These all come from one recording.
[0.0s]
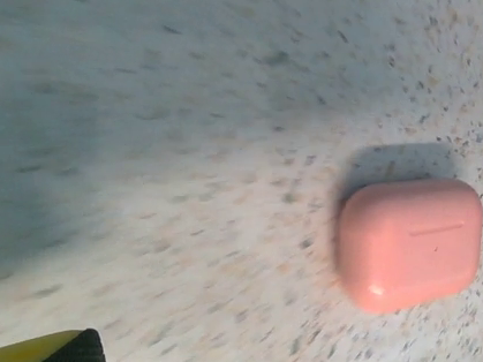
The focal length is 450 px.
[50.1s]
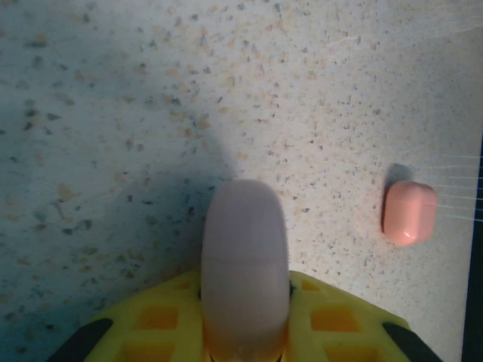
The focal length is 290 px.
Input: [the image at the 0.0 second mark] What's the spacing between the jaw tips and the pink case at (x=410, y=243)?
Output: 69 millimeters.
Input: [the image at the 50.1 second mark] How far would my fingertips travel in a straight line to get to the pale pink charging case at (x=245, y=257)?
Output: 33 millimeters.
